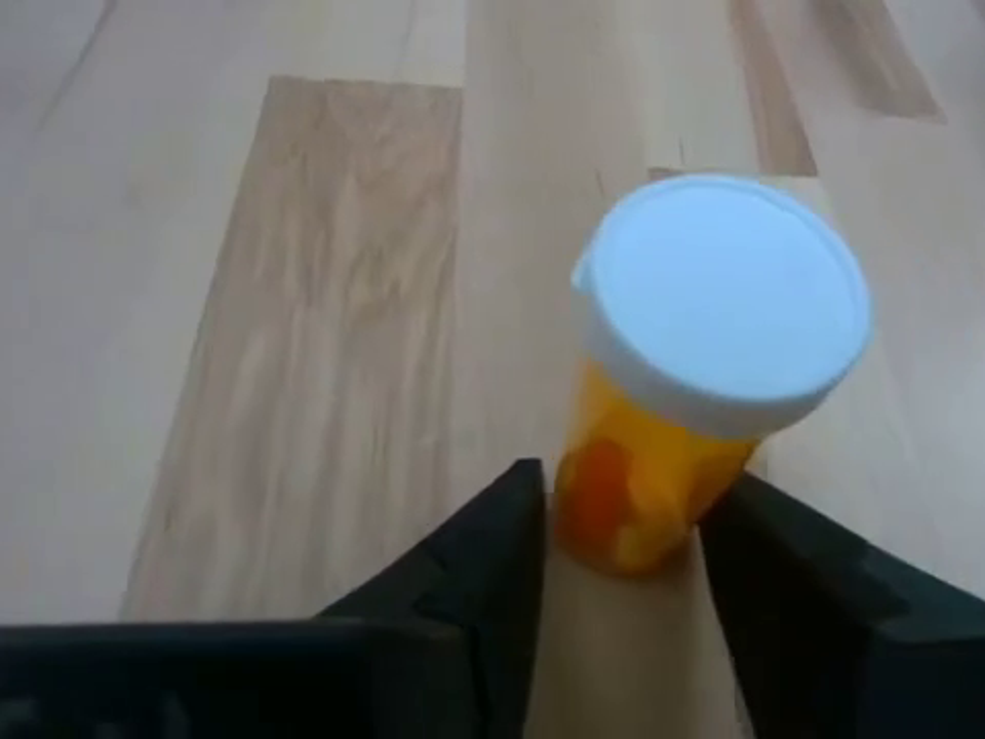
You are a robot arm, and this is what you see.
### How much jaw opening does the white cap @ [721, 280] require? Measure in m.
0.026 m

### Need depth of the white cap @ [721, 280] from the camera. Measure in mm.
59 mm

